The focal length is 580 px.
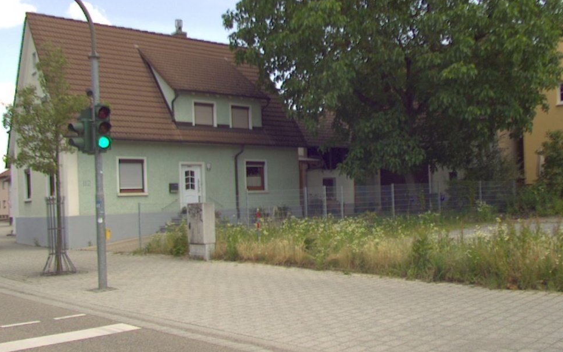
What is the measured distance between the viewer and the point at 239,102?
2688 centimetres

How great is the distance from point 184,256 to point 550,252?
10150 millimetres

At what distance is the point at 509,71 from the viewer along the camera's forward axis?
2267 centimetres

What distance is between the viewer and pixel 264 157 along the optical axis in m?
27.6

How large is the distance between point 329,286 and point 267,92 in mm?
20829

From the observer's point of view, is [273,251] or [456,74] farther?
[456,74]

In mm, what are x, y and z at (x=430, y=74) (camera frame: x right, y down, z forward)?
(5350, -3530, 20839)

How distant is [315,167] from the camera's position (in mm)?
34661

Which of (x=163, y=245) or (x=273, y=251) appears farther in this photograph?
(x=163, y=245)

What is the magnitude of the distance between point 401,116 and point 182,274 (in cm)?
1319

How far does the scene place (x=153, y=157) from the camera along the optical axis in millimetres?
24124

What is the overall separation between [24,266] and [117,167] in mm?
7685

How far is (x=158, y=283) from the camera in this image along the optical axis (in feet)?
37.4

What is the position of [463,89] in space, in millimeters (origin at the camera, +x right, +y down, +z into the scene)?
(6928, -3191, 22042)

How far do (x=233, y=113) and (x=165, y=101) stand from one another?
3161mm

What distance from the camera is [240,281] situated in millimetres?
11303

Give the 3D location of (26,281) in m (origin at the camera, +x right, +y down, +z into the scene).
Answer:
(-5.48, 2.20, 12.34)

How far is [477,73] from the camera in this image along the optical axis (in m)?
20.4

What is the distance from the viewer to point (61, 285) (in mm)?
11615

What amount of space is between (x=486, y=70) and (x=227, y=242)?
12115 mm

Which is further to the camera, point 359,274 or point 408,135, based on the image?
point 408,135

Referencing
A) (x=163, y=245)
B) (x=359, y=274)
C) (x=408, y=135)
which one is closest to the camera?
(x=359, y=274)

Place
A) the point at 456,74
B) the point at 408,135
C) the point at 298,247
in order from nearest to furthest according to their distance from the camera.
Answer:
the point at 298,247 → the point at 456,74 → the point at 408,135
